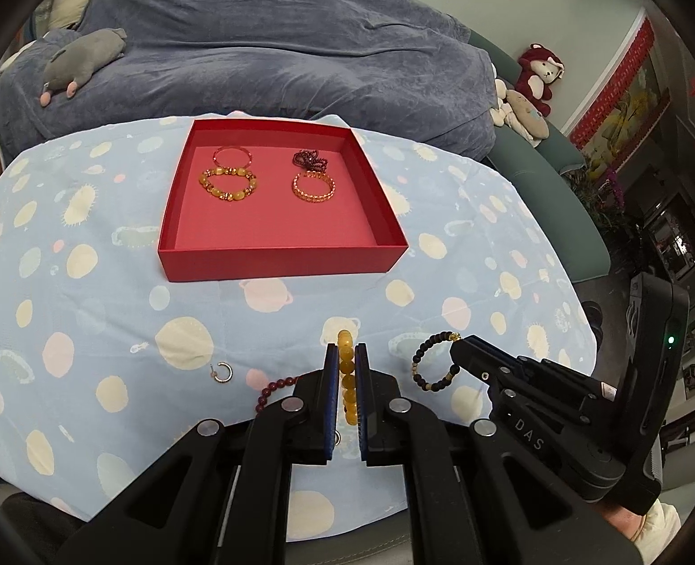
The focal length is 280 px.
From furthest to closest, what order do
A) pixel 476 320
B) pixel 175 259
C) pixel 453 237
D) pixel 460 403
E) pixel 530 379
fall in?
pixel 453 237 > pixel 476 320 > pixel 460 403 > pixel 175 259 > pixel 530 379

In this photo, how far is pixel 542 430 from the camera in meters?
0.088

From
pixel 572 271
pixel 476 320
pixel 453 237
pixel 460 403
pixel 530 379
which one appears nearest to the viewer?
pixel 530 379

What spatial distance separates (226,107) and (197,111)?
9.9 centimetres

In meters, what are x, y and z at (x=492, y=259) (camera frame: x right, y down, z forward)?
(0.239, -0.037, 0.409)

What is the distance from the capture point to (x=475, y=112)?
1017mm

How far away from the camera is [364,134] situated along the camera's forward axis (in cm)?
49.1

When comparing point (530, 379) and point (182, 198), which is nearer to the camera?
point (530, 379)

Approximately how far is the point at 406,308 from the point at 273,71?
0.864 metres

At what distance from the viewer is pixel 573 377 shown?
14.4cm

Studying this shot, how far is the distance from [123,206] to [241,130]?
198 mm

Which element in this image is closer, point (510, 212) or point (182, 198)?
point (182, 198)

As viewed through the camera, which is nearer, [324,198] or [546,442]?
[546,442]

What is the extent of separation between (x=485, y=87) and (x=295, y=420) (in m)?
1.604

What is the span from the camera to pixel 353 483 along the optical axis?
0.189 metres

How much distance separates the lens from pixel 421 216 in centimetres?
40.2

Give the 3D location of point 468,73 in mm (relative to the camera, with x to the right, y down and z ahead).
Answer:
(606, -1043, 985)

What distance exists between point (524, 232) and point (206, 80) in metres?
0.973

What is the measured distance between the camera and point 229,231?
10.91 inches

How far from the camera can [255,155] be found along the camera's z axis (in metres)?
0.356

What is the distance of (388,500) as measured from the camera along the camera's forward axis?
0.614 ft

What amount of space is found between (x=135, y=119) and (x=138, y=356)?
0.846 metres

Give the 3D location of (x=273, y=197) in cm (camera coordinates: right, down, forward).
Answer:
(-9.3, -10.6, 32.4)
